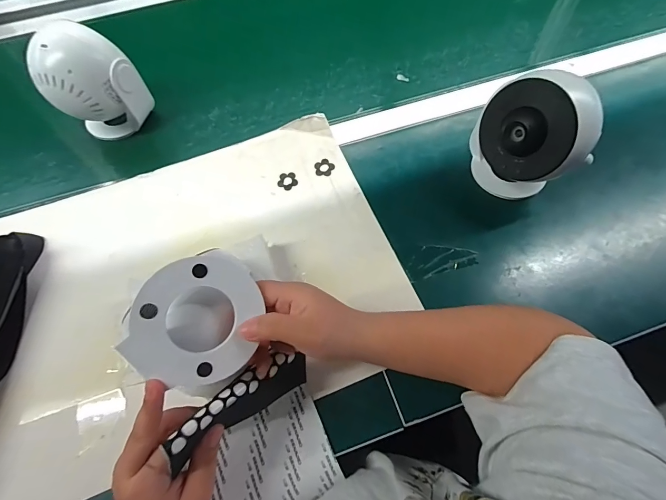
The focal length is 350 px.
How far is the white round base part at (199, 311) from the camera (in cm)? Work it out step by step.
Edge pixels: (128, 312), (265, 312)
Actual span ~ 10.3 cm
Span in the image = 265 - 128 = 137 px
Distance from the camera = focal length * actual span / span in the image = 350 * 10.3 / 137 = 26.3 cm
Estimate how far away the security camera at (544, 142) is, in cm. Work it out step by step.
Edge pixels: (471, 134), (601, 134)
Actual span ~ 15.0 cm
Span in the image = 601 - 471 = 130 px
Distance from the camera = focal length * actual span / span in the image = 350 * 15.0 / 130 = 40.4 cm
